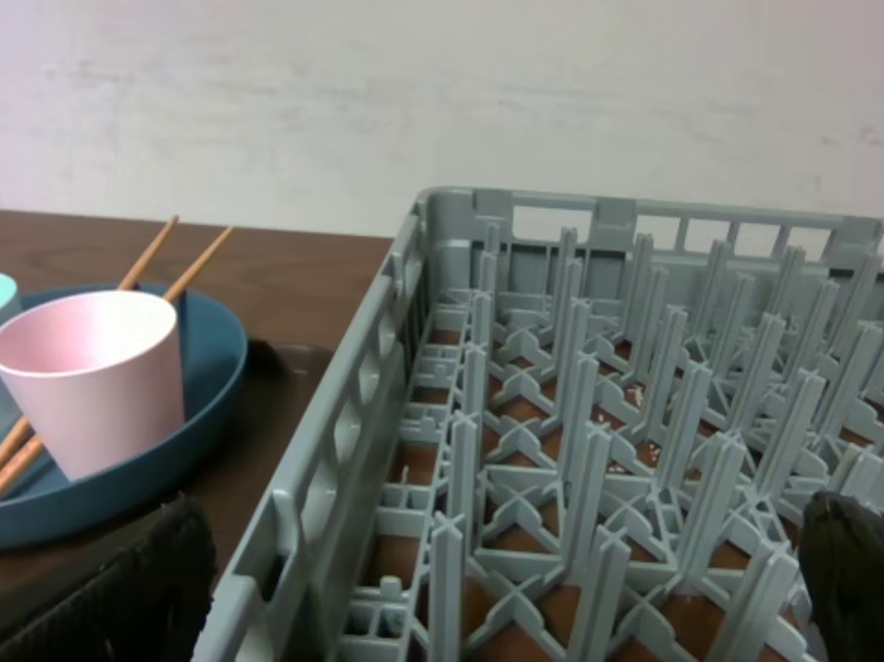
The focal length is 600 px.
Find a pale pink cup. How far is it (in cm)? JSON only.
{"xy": [82, 353], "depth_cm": 30.2}
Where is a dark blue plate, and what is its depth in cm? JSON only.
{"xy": [48, 508], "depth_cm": 24.9}
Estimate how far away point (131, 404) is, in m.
0.274
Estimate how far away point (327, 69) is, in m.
0.541
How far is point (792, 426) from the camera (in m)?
0.291
